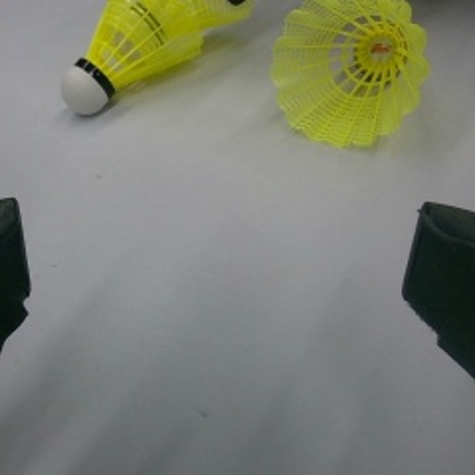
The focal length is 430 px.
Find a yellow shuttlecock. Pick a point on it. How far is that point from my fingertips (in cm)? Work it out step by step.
Where the fingertips would meet: at (224, 245), depth ≈ 11.2 cm
Yellow shuttlecock: at (351, 70), depth ≈ 21.4 cm
Ahead = object depth - fingertip depth = 21.4 - 11.2 = 10.2 cm
Right of the fingertips ≈ 7.3 cm
Down from the fingertips ≈ -8.6 cm
Distance = √(ahead² + right² + down²) = √(10.2² + 7.3² + (-8.6)²) = 15.2 cm
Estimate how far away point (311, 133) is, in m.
0.20
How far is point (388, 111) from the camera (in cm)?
18.8
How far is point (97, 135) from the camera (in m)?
0.24
